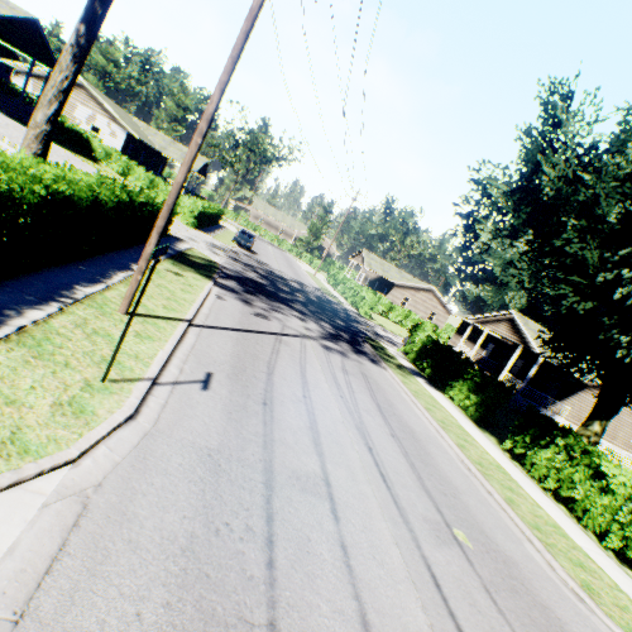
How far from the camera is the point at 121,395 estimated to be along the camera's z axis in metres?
6.15

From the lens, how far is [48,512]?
3832 millimetres

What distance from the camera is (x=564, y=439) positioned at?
1318cm

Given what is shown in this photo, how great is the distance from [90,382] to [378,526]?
4993 mm

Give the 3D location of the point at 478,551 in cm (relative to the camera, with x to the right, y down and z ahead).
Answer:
(301, 438, 714)

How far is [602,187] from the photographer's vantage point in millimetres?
11525

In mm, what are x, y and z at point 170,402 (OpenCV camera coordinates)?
(-2458, 1489, 6845)

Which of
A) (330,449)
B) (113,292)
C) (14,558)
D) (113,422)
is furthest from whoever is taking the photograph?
(113,292)

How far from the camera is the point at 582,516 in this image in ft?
41.1

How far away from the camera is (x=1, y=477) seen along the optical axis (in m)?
3.87

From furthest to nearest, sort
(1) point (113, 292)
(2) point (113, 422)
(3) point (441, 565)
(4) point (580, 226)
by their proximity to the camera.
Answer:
(4) point (580, 226) > (1) point (113, 292) > (3) point (441, 565) > (2) point (113, 422)

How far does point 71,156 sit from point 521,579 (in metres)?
34.9

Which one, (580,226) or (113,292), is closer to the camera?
(113,292)

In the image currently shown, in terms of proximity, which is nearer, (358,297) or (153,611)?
(153,611)

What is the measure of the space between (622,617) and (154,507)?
8925mm

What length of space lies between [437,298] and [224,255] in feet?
135

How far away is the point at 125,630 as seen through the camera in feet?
10.4

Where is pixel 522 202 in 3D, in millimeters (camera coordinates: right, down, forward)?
(6860, -3693, 13433)

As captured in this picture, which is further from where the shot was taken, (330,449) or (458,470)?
(458,470)

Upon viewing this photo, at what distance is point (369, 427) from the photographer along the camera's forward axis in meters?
10.4

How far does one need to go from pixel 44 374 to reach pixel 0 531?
2686mm

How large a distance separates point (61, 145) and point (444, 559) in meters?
38.1

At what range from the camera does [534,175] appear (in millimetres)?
13952
